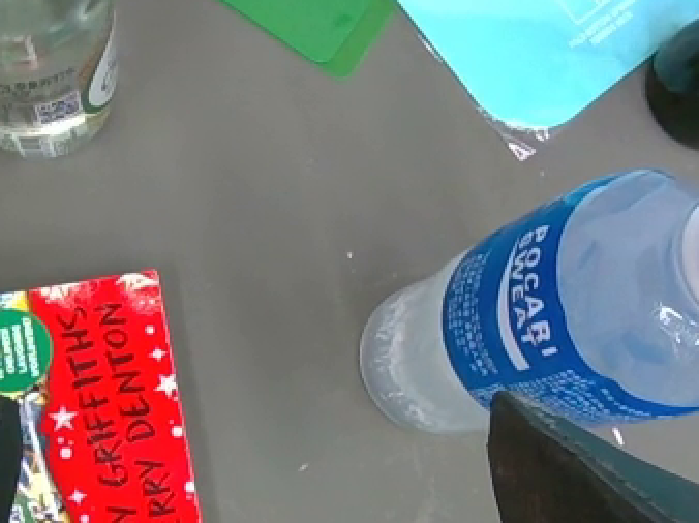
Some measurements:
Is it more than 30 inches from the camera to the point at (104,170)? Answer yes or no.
no
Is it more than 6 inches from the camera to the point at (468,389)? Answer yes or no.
yes
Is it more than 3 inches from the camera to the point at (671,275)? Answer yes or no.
yes
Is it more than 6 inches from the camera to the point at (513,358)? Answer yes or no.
yes
